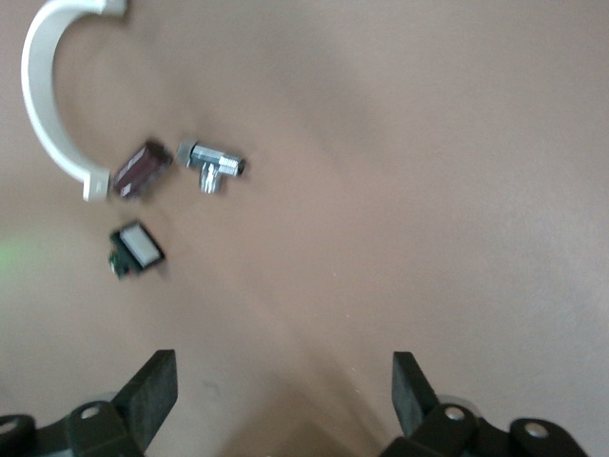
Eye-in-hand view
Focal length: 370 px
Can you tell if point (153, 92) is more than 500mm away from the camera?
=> nope
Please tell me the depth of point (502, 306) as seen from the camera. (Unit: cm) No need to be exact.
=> 30cm
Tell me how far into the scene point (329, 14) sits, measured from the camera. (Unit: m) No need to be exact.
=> 0.28m
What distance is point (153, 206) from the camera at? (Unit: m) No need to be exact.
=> 0.38m
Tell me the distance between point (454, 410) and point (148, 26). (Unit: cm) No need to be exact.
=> 36cm
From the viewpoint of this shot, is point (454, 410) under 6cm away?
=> nope
